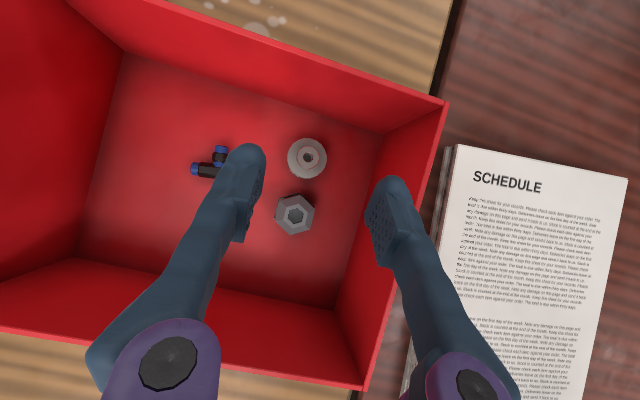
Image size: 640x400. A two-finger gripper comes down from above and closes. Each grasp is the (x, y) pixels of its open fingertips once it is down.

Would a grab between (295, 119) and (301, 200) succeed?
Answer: No

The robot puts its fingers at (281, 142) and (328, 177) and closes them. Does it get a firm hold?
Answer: No

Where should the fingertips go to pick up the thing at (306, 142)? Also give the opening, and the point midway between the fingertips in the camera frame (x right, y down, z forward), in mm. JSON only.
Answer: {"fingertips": [[276, 158], [333, 162]], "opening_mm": 57, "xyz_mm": [-14, -39, 267]}

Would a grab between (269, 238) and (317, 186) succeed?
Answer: Yes

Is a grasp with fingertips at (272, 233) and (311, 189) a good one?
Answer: Yes

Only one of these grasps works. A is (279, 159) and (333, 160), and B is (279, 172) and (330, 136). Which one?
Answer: A

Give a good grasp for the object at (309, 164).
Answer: [[277, 143], [336, 171]]

